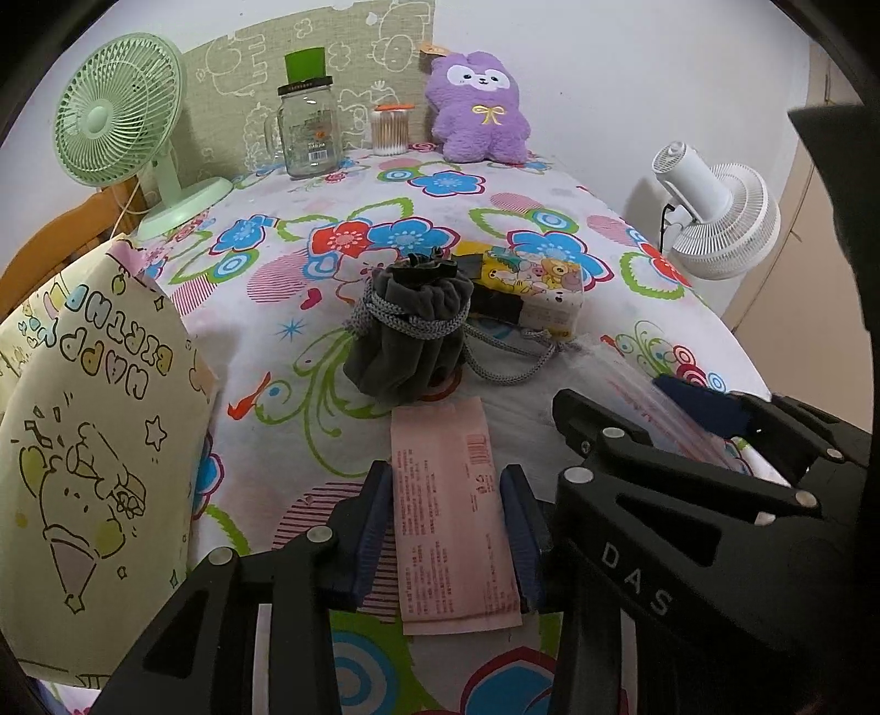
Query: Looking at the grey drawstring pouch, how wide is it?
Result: 4.7 cm
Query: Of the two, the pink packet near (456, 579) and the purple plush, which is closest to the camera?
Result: the pink packet
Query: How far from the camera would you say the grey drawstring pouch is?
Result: 11.5 cm
